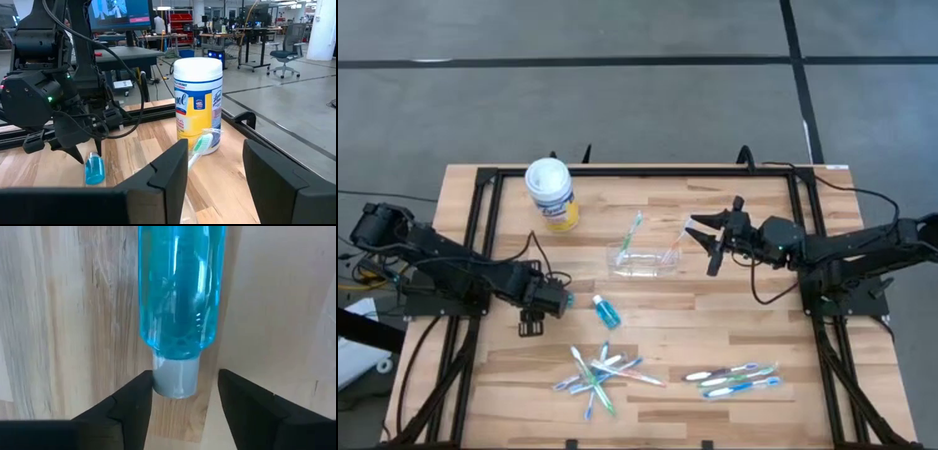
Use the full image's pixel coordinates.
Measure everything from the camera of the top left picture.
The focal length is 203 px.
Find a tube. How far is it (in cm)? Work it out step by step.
Position in the image: (94, 168)
Opposite edges: (84, 168), (104, 168)
Size in the image = 104 − 84 = 20 px
Real size ≈ 3.8 cm
Distance from the camera = focal length × real size / size in the image = 203 × 3.8 / 20 = 38.6 cm
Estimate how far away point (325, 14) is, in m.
5.145
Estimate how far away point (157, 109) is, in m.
0.702
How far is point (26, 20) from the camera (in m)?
0.337
